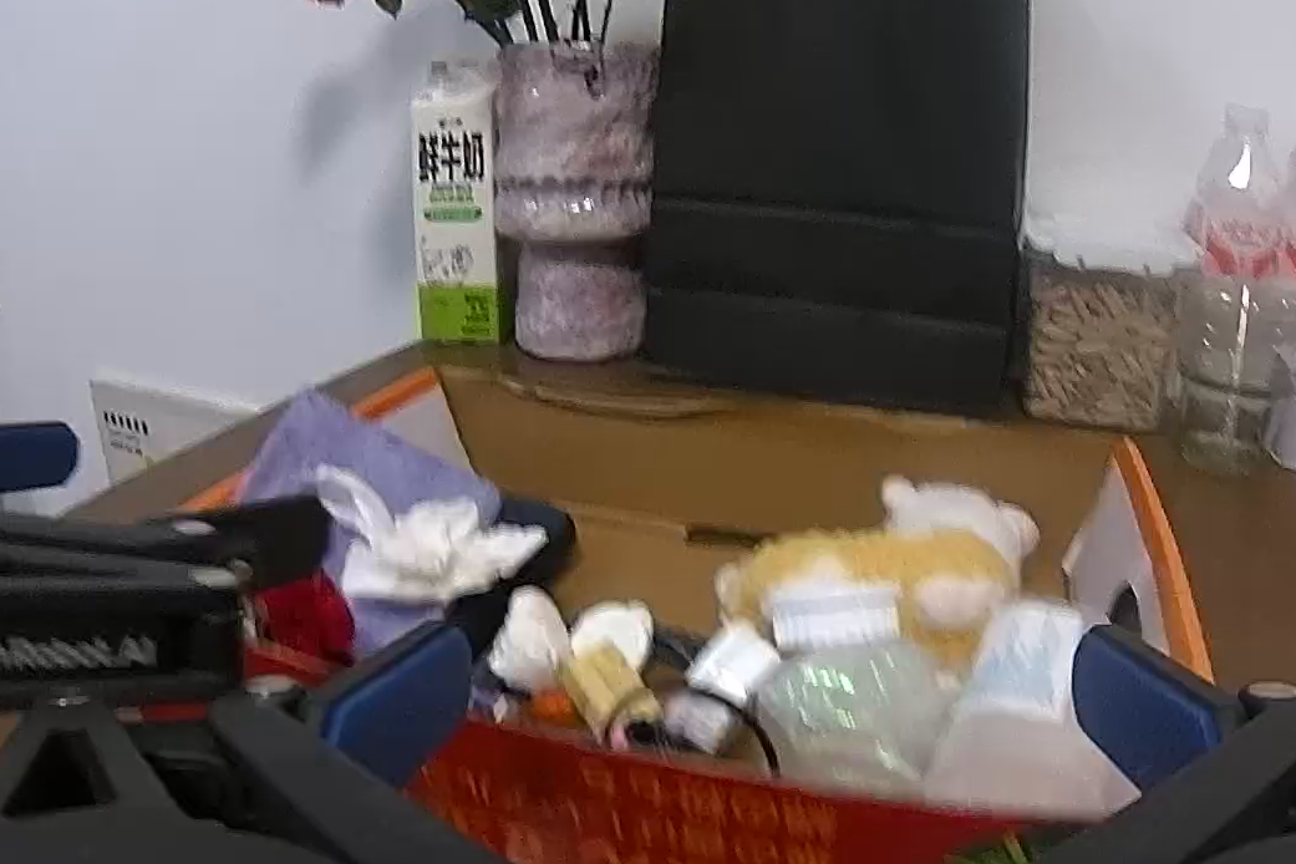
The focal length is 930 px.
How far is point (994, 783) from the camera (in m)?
0.20
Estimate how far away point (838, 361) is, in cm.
63.1
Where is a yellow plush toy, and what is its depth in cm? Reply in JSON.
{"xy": [949, 548], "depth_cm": 31.3}
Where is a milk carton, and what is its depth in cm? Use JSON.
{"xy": [458, 105], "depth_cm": 68.7}
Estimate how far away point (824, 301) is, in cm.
62.4
